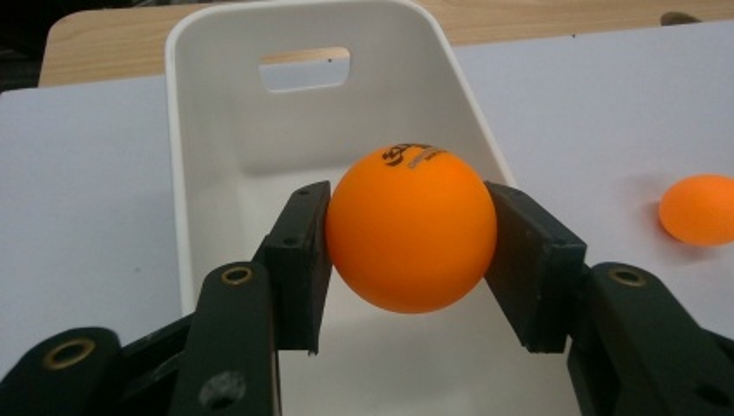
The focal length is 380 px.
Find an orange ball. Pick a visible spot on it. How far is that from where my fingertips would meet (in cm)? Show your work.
Where the fingertips would meet: pixel (400, 214), depth ≈ 11.2 cm
Orange ball: pixel (411, 219), depth ≈ 7.9 cm
Ahead = object depth − fingertip depth = 7.9 − 11.2 = -3.3 cm
Right of the fingertips ≈ -0.1 cm
Down from the fingertips ≈ 0.0 cm
Distance = √(ahead² + right² + down²) = √((-3.3)² + (-0.1)² + 0.0²) = 3.3 cm
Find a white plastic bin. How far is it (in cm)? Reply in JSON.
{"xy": [263, 143], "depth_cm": 19.7}
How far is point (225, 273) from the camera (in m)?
0.073
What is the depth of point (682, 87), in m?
0.287
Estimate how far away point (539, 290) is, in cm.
7.5
